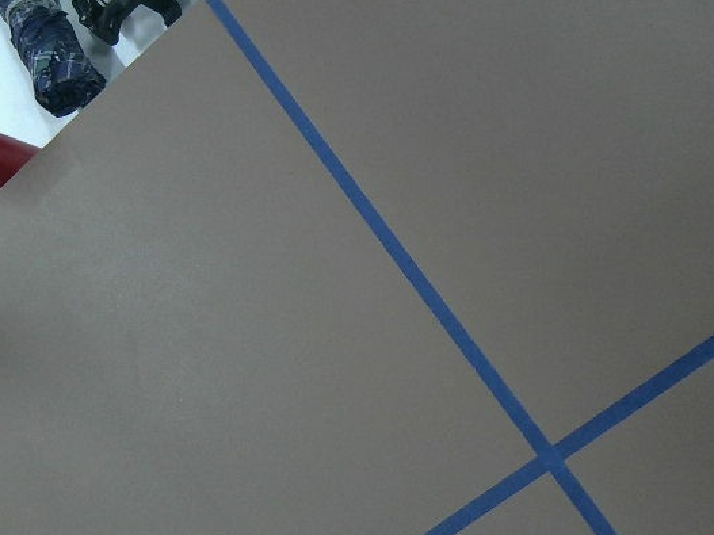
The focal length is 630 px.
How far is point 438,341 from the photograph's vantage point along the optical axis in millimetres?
391

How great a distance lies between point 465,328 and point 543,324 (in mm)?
47

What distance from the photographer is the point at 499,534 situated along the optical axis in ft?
1.203

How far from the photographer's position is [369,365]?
0.404 metres

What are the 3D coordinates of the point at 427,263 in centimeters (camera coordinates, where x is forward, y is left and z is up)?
(39.9, -4.5, 0.3)

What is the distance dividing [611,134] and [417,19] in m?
0.148

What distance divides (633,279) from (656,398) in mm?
69

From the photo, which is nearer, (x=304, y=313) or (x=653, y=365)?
(x=653, y=365)

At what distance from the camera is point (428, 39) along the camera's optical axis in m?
0.416

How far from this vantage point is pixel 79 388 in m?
0.472

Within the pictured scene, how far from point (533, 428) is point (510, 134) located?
0.180 m

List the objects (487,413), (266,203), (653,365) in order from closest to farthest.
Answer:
1. (653,365)
2. (487,413)
3. (266,203)

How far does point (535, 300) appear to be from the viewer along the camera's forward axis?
1.233 ft

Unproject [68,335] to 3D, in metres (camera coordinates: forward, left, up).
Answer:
(0.480, 0.217, -0.051)

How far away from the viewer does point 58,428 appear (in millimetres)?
474

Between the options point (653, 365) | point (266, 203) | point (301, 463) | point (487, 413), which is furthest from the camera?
point (266, 203)

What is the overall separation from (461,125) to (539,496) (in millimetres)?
232

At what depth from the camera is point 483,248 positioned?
390 mm

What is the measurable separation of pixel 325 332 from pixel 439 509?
0.132m

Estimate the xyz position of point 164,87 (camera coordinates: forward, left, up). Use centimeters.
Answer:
(47.7, 14.3, 13.4)

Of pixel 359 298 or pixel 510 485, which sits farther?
pixel 359 298

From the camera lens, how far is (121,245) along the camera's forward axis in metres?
0.474

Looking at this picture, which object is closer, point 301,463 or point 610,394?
point 610,394
